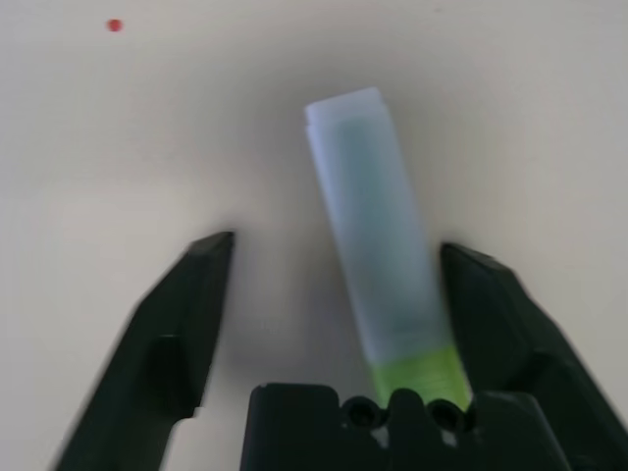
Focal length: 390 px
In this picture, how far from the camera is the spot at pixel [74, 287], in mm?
121 mm
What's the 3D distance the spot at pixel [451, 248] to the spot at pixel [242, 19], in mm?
93 mm
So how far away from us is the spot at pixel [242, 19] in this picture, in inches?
4.6 in
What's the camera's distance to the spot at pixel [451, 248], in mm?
113 mm
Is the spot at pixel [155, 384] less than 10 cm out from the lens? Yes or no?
yes
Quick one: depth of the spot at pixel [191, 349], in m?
0.084 m
